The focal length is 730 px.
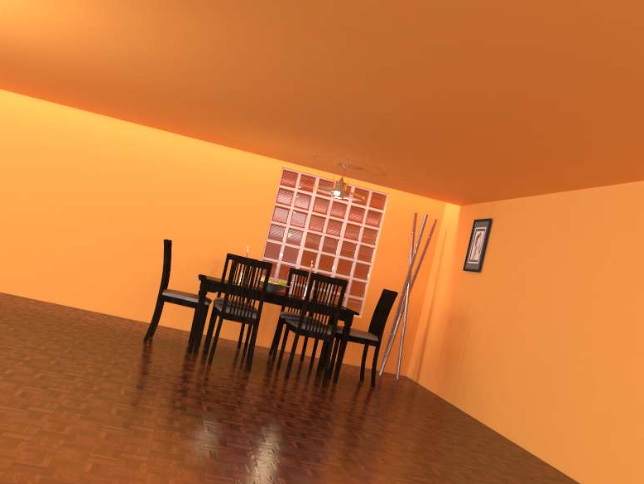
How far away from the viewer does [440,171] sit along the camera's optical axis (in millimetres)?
5287

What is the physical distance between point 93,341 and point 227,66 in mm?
2357

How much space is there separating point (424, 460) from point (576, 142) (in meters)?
1.76

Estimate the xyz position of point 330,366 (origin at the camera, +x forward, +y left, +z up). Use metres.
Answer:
(5.83, -0.07, -0.99)

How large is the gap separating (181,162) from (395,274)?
2319 mm

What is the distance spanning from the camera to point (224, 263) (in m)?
6.94

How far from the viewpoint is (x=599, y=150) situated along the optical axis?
3.67 metres

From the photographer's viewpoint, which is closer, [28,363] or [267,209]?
[28,363]

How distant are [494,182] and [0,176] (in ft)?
14.2

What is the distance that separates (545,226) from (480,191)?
790 millimetres

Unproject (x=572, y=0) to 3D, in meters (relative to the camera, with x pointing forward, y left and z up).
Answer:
(2.09, -0.70, 0.68)

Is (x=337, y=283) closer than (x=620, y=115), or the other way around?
(x=620, y=115)

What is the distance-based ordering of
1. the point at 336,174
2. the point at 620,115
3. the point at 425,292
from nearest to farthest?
the point at 620,115
the point at 336,174
the point at 425,292

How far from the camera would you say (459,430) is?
15.8ft

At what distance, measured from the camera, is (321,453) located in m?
3.36

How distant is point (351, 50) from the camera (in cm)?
300

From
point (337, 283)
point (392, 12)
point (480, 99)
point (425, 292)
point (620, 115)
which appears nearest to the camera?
point (392, 12)

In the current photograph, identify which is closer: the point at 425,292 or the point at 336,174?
the point at 336,174

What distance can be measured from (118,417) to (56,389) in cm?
45

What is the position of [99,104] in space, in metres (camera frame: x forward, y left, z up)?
(5.77, 1.74, 1.08)

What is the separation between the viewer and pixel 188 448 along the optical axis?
2943 mm

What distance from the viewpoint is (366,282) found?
719 cm

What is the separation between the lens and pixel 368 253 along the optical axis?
7.20m
